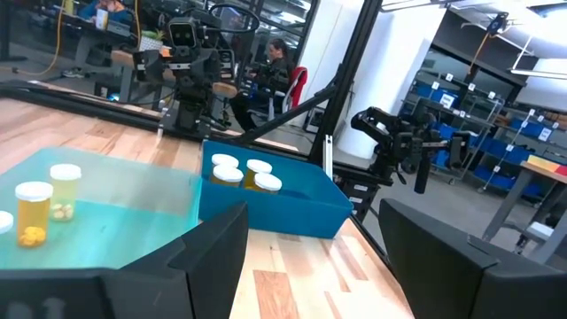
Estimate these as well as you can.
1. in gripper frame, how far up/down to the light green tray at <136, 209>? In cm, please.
For the arm to point straight at the light green tray at <136, 209>, its up/down shift in the gripper frame is 14.1 cm down.
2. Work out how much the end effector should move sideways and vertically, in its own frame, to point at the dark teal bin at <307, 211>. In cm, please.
In the gripper's own frame, pointing the fingers straight at the dark teal bin at <307, 211> calls for a shift of 2.3 cm right and 17.4 cm down.
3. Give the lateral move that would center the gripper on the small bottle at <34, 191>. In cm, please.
For the small bottle at <34, 191>: 24.8 cm left.
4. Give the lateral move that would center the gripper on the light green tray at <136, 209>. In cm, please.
For the light green tray at <136, 209>: 21.8 cm left.
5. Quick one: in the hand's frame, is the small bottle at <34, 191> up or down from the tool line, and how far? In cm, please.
The gripper's vertical error to the small bottle at <34, 191>, expressed in its own frame, is 6.2 cm down.
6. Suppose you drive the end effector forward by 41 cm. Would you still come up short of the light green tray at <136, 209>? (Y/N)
N
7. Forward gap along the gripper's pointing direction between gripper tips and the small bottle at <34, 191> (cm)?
Still 14.4 cm.
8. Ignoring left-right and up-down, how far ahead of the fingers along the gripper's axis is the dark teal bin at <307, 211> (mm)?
Looks like 308 mm.
